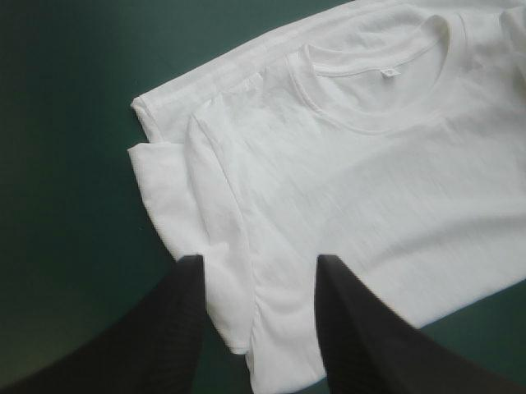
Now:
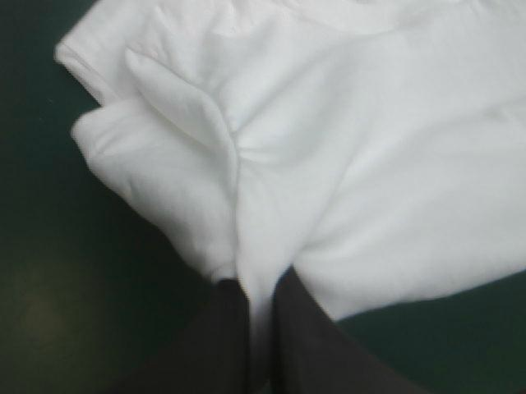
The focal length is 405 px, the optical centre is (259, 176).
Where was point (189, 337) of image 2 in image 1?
on the gripper
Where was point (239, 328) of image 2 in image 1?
on the gripper
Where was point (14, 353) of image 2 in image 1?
out of view
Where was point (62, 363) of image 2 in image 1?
out of view
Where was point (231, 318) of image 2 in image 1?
on the gripper
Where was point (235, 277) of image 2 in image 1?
on the gripper
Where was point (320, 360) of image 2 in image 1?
on the gripper
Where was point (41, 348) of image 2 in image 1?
out of view
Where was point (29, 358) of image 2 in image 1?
out of view
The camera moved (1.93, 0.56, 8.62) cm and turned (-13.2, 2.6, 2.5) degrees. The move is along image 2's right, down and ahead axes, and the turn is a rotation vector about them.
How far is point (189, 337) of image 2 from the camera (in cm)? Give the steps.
In image 1: it moves with the camera, so can't triangulate
Depth by eye ≈ 7.5 cm
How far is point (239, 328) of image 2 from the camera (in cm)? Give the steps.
In image 1: it moves with the camera, so can't triangulate
Depth by eye ≈ 7.9 cm
